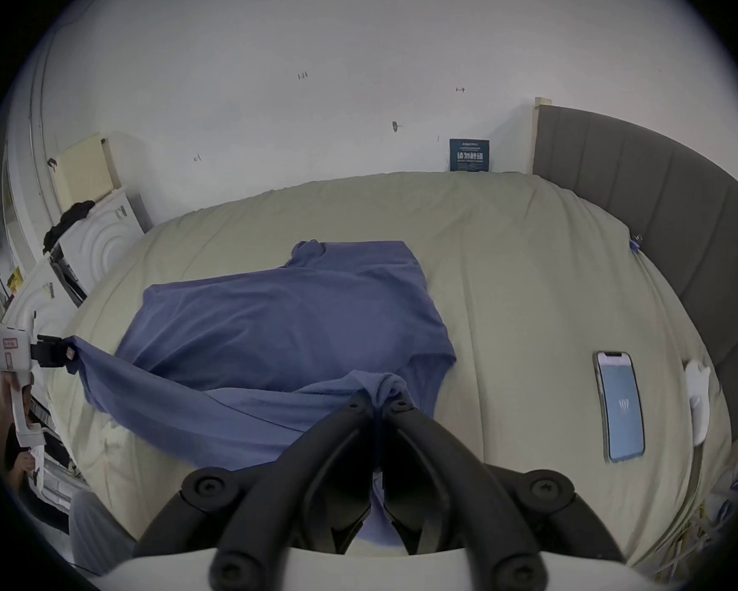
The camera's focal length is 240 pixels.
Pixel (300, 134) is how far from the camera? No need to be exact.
86 centimeters

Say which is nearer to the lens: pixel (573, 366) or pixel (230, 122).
pixel (573, 366)

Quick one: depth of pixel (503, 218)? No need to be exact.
46 centimeters

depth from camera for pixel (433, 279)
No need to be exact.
36 centimeters

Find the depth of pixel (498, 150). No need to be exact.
79 centimeters

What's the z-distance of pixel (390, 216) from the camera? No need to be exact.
56 centimeters

